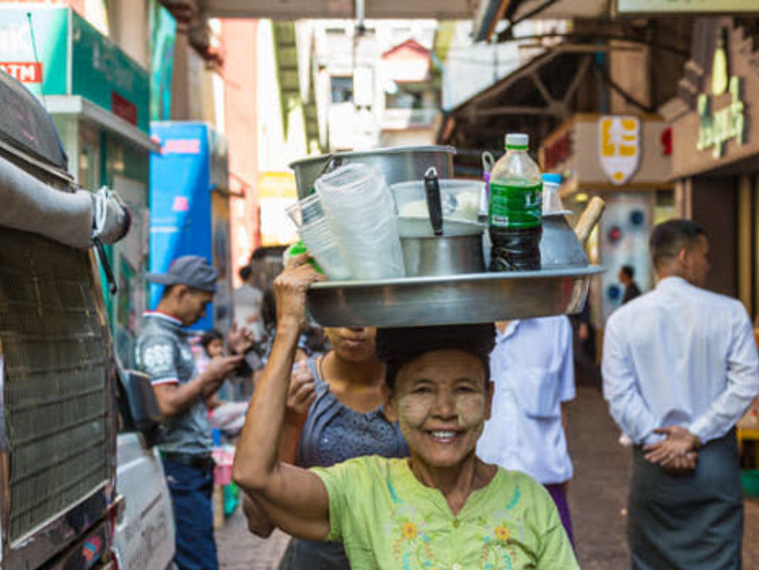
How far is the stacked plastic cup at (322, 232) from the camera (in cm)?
219.3
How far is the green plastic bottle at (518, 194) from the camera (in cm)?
220.1
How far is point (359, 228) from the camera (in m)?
2.13
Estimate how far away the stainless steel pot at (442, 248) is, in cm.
216.4
